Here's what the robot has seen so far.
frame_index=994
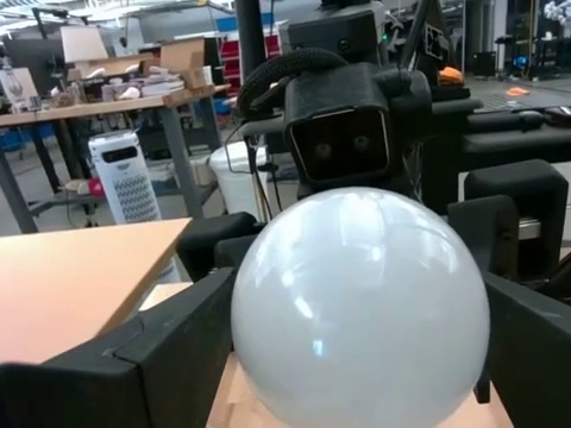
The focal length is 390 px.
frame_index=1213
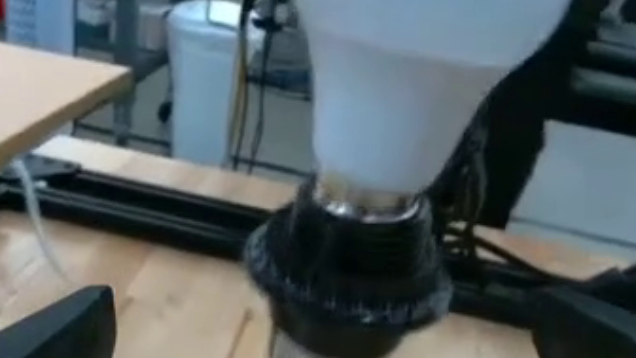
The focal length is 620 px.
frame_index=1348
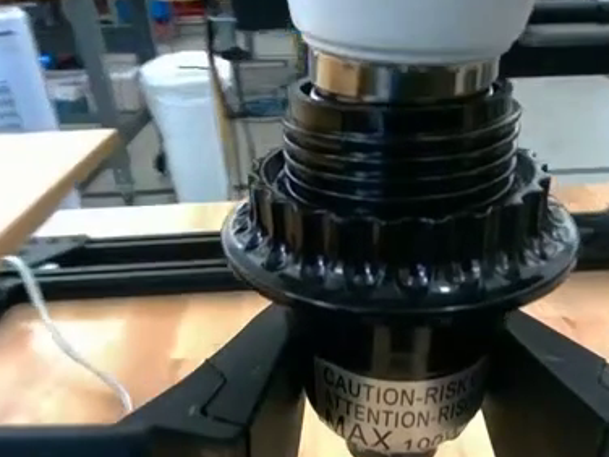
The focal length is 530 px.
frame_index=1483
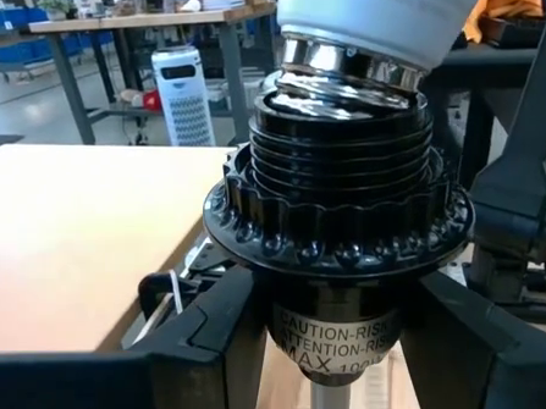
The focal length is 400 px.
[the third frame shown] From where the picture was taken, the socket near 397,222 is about 0.067 meters away.
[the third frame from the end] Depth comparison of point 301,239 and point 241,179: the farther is point 241,179.
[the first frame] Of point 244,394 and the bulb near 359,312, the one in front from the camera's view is the bulb near 359,312.
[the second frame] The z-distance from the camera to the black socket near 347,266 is 0.143 meters.
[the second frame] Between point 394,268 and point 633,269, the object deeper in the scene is point 633,269.
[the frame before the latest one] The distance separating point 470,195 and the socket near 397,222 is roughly 0.011 meters.
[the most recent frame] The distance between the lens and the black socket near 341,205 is 0.069 meters.
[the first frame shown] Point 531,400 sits 0.074 meters from the camera.
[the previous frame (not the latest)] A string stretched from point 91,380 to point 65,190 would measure 0.403 meters.
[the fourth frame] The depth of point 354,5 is 0.061 meters.
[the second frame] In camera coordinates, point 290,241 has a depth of 0.149 meters.
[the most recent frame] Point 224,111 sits 2.436 meters from the camera.
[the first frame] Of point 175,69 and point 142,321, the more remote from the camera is point 175,69.
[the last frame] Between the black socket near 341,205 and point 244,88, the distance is 2.430 meters.
